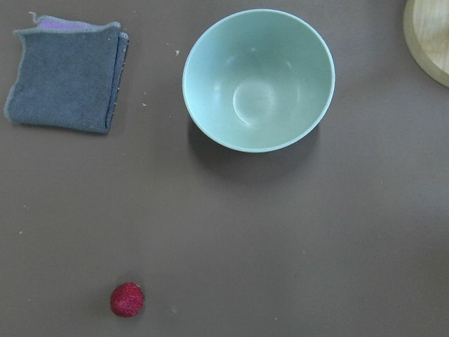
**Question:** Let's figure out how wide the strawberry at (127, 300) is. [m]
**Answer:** 0.031 m

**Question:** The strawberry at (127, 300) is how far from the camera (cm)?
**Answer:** 30.1 cm

